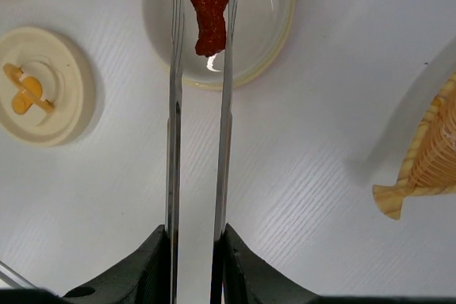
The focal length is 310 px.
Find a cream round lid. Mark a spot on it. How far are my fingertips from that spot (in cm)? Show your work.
Where the fingertips would meet: at (194, 229), depth ≈ 14.9 cm
Cream round lid: at (39, 81), depth ≈ 30.1 cm
Ahead = object depth - fingertip depth = 30.1 - 14.9 = 15.2 cm
Right of the fingertips ≈ -15.6 cm
Down from the fingertips ≈ -12.3 cm
Straight-line distance = √(ahead² + right² + down²) = √(15.2² + (-15.6)² + (-12.3)²) = 25.0 cm
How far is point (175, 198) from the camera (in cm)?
31.6
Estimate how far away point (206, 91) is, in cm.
28.7
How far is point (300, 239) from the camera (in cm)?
30.3
